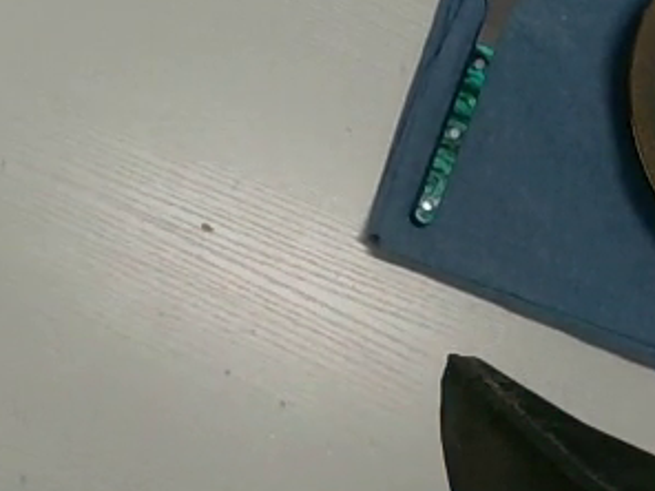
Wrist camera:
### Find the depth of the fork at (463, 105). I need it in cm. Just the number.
52.3

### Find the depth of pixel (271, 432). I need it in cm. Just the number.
46.6

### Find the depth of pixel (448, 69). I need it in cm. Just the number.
53.1

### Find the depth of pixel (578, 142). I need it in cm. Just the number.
54.2

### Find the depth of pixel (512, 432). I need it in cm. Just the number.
11.3

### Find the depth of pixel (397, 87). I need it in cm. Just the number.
52.3

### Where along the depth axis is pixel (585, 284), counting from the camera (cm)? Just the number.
52.4

